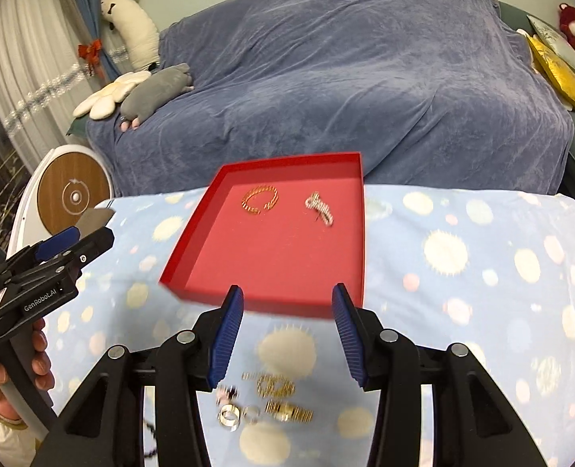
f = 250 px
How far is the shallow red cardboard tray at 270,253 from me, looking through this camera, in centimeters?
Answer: Estimated at 32.9 centimeters.
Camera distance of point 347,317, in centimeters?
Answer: I'd estimate 9.3 centimeters.
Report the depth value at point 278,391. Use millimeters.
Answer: Point 278,391 sits about 213 millimeters away.
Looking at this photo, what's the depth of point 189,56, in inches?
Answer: About 43.4 inches.
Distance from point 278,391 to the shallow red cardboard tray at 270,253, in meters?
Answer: ~0.178 meters
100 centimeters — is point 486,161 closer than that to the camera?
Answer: Yes.
